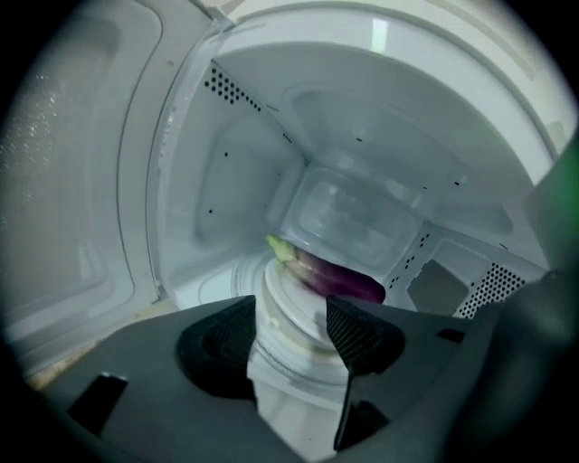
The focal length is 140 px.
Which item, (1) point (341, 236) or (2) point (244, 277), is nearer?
(2) point (244, 277)

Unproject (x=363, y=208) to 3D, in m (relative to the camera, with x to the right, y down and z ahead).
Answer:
(0.147, -0.044, 0.256)

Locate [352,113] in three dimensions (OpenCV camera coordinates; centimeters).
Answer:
(6.2, -11.7, 10.5)

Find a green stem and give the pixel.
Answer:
[281,249]

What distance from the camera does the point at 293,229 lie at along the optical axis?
30.4cm

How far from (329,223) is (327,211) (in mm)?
27

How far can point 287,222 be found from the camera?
12.02 inches

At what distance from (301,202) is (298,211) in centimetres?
2.1

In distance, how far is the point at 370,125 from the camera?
0.11 metres

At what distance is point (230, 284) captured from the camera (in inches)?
5.65

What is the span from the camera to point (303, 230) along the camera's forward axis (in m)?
0.30

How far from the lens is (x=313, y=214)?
11.49 inches

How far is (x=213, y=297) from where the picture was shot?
0.403ft

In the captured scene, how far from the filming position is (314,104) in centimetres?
11.6

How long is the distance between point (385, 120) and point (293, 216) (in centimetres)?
23.8

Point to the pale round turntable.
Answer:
(291,312)

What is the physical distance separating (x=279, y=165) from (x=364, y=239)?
0.22 meters

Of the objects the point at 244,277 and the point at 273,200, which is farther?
the point at 273,200

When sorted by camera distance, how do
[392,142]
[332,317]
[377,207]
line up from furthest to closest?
[377,207]
[392,142]
[332,317]
